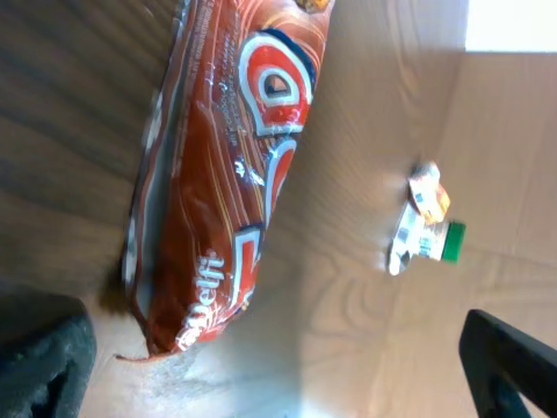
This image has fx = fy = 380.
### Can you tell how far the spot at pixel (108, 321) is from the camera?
Roughly 0.100 metres.

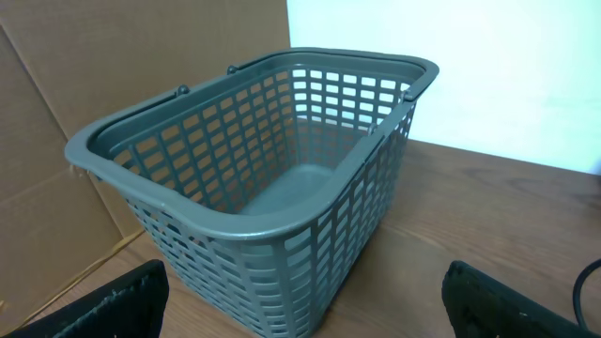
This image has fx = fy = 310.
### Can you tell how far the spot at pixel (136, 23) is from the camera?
Roughly 0.473 metres.

